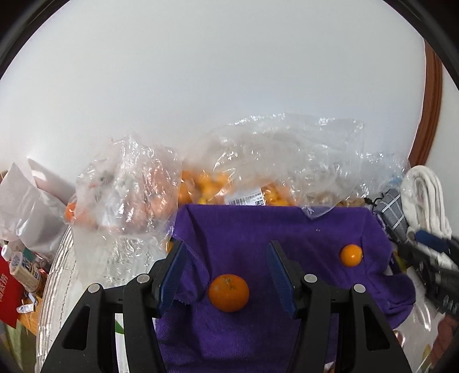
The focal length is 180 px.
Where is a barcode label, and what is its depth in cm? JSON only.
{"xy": [252, 197], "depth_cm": 25.5}
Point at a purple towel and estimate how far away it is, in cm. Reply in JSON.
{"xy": [200, 338], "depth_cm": 13.5}
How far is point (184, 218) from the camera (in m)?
0.216
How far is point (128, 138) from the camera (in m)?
0.212
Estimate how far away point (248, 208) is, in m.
0.238
